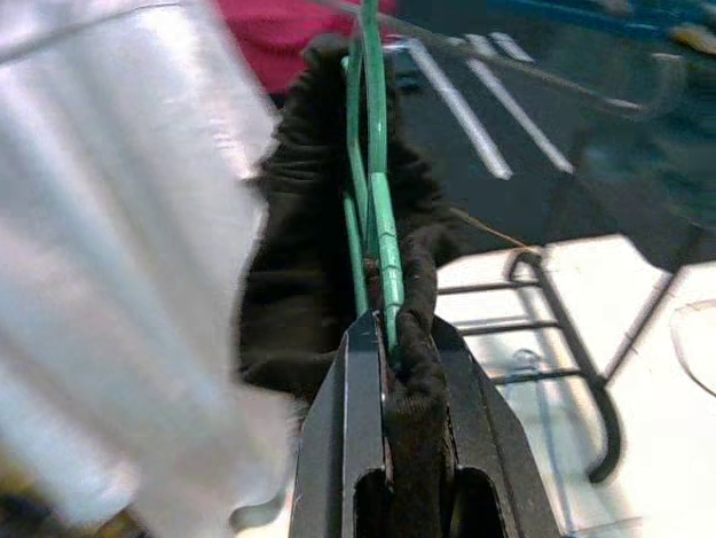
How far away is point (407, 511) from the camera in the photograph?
0.219 ft

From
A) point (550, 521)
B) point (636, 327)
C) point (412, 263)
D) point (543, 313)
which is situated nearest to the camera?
point (550, 521)

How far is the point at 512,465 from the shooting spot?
0.221ft

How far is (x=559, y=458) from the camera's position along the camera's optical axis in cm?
92.3

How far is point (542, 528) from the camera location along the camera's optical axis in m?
0.068

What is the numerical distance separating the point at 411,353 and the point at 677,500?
108.9 cm

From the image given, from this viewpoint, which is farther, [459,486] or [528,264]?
[528,264]

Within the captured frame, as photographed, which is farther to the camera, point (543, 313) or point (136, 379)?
point (543, 313)

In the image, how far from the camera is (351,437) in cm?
6.8

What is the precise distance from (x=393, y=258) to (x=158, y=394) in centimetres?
46.1

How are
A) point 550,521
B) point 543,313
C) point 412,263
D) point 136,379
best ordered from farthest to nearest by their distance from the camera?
point 543,313, point 136,379, point 412,263, point 550,521

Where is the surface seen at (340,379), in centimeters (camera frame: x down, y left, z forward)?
(1.9, 0.3, 7.9)

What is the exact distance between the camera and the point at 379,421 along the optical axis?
69 millimetres

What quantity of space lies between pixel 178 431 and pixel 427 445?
1.761 ft

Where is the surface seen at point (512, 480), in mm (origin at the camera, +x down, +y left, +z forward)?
(30, -22, 65)

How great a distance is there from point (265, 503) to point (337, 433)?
0.881 metres

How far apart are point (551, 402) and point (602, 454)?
0.460 ft

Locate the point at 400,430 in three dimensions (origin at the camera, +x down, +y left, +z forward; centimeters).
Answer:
(2.4, -0.6, 6.8)

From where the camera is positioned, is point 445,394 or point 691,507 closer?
point 445,394

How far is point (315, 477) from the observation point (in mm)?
66

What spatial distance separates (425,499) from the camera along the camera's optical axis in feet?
0.220

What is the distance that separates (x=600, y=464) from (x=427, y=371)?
0.992 meters

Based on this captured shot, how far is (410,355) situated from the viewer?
77 millimetres
